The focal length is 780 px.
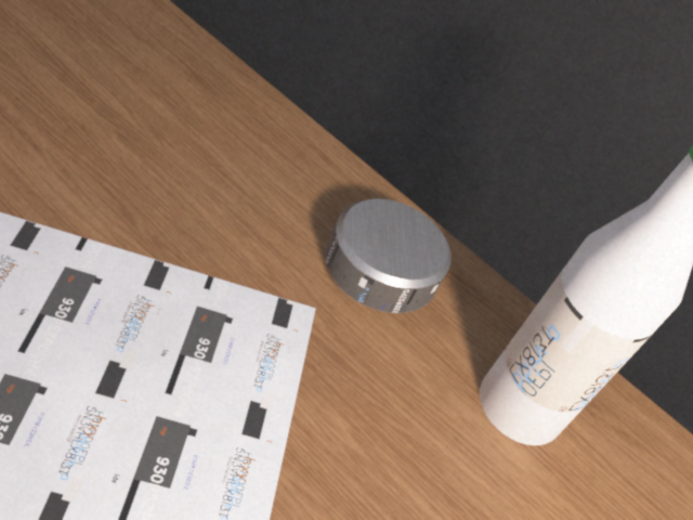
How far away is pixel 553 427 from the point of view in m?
0.488

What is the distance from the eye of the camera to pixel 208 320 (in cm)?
49.4

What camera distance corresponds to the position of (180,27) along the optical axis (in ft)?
2.312

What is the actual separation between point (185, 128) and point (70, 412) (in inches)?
10.41

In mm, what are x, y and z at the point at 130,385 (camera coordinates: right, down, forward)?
(-123, 71, 447)

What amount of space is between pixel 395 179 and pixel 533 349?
43.1 centimetres

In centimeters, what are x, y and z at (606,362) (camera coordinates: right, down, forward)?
(14.6, 5.7, 43.8)

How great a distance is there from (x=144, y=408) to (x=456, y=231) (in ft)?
1.555

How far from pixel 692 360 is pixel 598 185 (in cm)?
18.3

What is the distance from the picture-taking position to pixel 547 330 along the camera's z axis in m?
0.448

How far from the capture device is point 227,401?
45.8 centimetres

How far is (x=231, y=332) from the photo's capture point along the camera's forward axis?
493mm

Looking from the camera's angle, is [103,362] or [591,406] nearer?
[103,362]

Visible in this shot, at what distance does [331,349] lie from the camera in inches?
19.97

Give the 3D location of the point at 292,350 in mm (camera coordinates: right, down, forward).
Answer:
(-34, 57, 497)

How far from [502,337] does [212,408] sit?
0.721ft

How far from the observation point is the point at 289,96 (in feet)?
3.022

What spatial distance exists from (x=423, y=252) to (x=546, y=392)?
132mm

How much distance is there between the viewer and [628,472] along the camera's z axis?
1.673 feet
